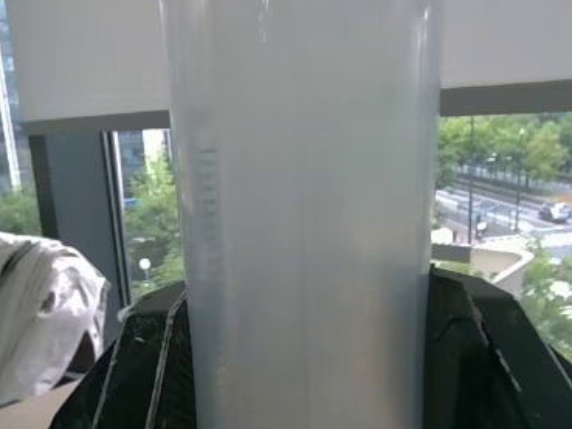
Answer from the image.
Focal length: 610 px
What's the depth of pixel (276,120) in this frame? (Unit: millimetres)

73 millimetres.

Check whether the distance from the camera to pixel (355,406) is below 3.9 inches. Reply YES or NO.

YES.

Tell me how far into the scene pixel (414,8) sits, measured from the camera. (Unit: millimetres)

76 millimetres.

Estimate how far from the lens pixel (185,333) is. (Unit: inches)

3.2 inches.

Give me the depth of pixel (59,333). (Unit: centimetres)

85.5 centimetres.

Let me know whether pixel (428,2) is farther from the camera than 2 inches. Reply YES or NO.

YES.

